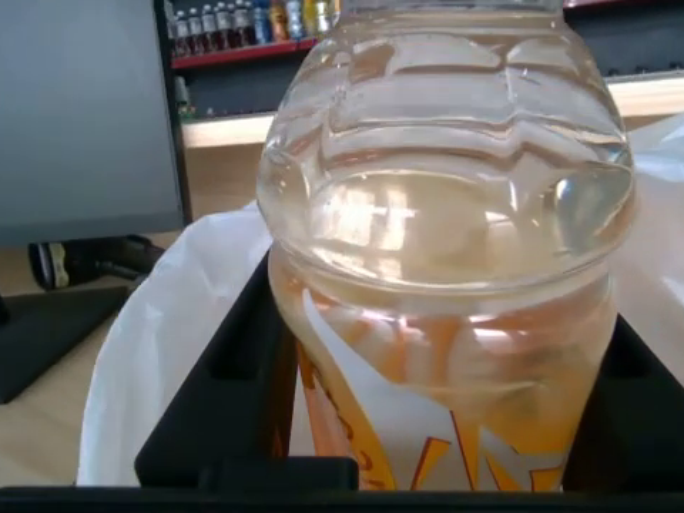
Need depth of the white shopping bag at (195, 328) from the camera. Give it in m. around 0.157 m
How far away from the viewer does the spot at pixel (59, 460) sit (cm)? around 29.9 cm
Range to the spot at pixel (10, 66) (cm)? around 38.1 cm
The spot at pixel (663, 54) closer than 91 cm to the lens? no
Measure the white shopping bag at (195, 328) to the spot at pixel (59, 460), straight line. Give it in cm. around 21.4 cm
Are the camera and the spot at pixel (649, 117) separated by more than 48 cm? no
